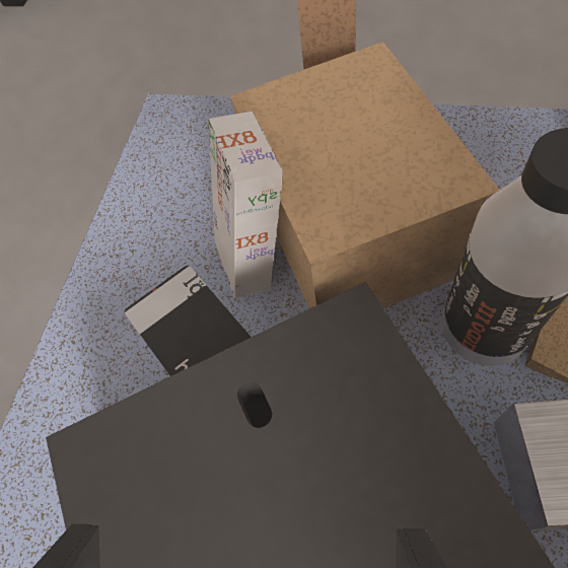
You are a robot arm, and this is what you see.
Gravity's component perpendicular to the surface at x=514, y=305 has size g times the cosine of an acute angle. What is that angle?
Around 90 degrees
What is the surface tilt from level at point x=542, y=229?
Around 67 degrees
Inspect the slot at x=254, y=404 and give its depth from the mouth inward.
Around 2cm
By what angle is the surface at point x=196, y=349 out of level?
Around 0 degrees
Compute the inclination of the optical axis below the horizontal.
Around 60 degrees
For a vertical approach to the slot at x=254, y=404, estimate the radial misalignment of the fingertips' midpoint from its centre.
Around 6cm
